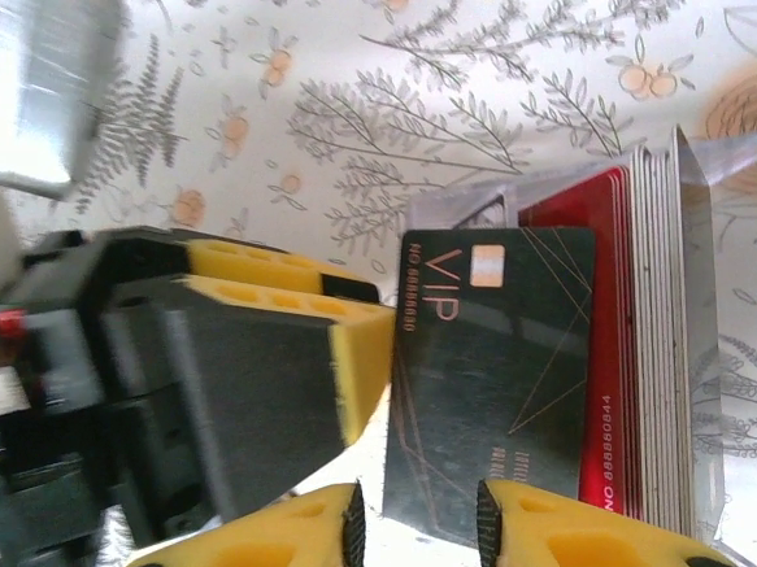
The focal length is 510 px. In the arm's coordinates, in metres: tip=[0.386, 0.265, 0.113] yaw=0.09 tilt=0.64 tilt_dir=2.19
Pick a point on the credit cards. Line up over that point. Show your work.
Credit cards: at (621, 376)
Where the gripper would land: (475, 463)
Error right in the image ≈ 0.036 m
Error up in the image ≈ 0.022 m
Image right, in the arm's axes = (cos(yaw), sin(yaw)) = (cos(0.09), sin(0.09)) = (0.996, 0.090)
Image up, in the arm's axes = (-sin(yaw), cos(yaw)) = (-0.090, 0.996)
Move = error right * image right + error up * image up = 0.036 * (0.996, 0.090) + 0.022 * (-0.090, 0.996) = (0.034, 0.025) m
Target = tip + move = (0.386, 0.265) + (0.034, 0.025) = (0.420, 0.290) m
Length of the move = sqrt(0.034^2 + 0.025^2) = 0.042 m
Lined up already (within 0.02 m)? 0.042 >= 0.02, so no
